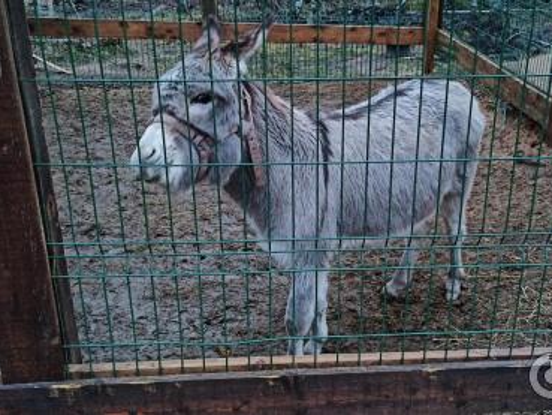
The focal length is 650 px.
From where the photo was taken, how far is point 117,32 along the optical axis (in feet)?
26.2

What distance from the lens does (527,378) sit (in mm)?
2499

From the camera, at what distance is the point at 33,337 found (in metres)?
2.42

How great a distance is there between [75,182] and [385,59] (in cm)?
405

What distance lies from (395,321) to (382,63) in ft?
17.4

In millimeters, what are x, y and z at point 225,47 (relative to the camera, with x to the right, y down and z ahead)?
(-212, -669, 2724)

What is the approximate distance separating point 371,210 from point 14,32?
77.3 inches

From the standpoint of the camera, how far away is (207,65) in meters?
2.70

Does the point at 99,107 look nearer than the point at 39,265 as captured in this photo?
No

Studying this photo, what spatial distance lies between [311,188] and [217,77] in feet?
2.45

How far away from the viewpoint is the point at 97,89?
8.56 m

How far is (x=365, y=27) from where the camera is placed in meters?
7.93

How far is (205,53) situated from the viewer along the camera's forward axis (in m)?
2.74

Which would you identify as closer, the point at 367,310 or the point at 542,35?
the point at 367,310

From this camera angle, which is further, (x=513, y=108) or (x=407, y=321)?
(x=513, y=108)

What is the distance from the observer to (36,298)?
7.71ft

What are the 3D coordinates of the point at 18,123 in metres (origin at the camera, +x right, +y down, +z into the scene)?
(-0.81, -0.26, 2.08)

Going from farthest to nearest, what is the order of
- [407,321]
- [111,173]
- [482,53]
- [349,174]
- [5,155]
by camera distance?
[482,53]
[111,173]
[407,321]
[349,174]
[5,155]

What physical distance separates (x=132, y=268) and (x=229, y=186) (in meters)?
1.71

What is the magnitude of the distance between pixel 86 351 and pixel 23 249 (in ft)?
5.62

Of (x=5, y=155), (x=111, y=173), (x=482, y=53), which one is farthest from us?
(x=482, y=53)

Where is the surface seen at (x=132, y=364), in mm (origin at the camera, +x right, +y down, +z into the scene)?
(-572, 627, 2619)

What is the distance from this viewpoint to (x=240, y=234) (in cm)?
514
